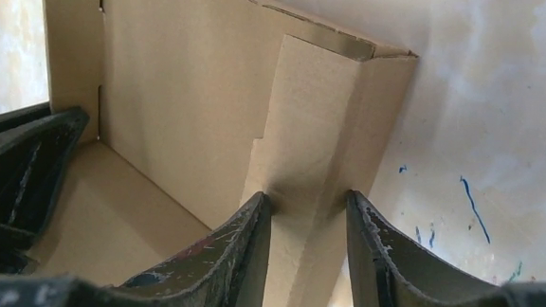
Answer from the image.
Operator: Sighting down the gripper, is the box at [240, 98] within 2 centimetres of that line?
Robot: No.
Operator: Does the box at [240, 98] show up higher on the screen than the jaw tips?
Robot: Yes.
